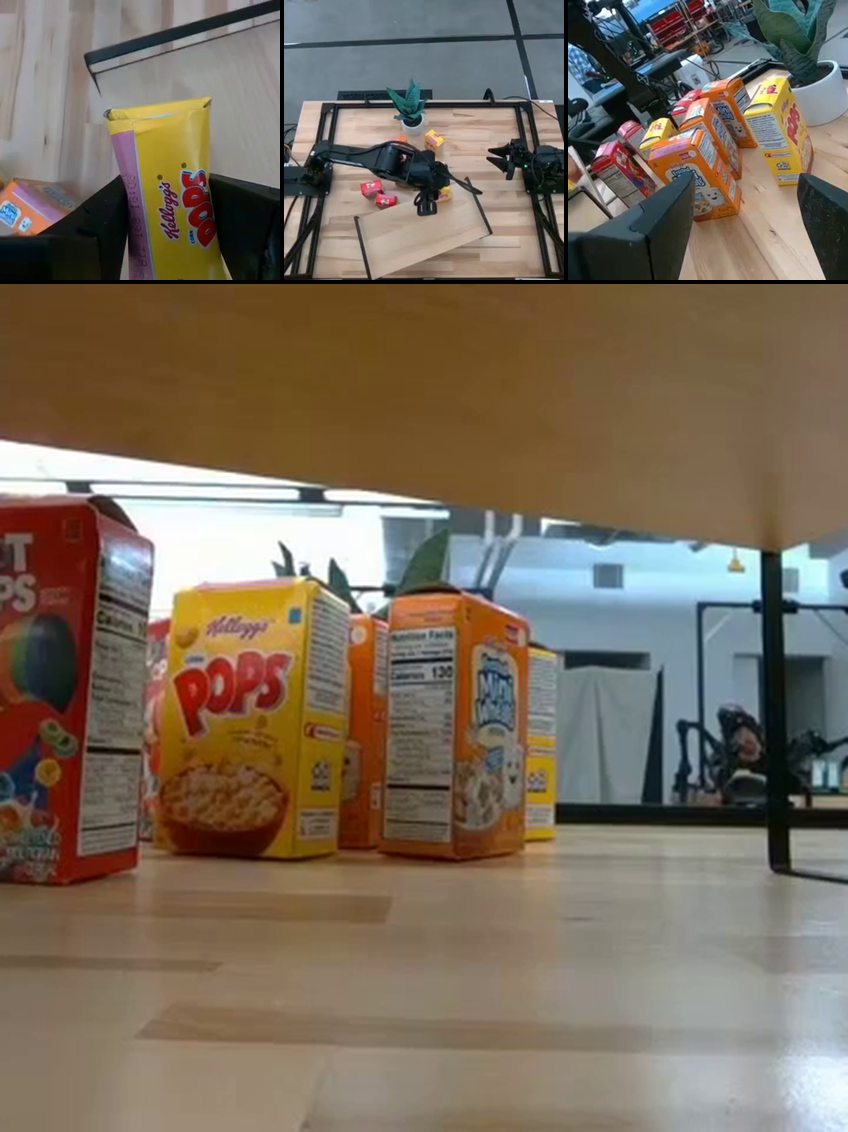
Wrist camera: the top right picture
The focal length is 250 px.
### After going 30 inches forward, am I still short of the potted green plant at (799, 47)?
No

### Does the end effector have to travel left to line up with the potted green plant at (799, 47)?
No

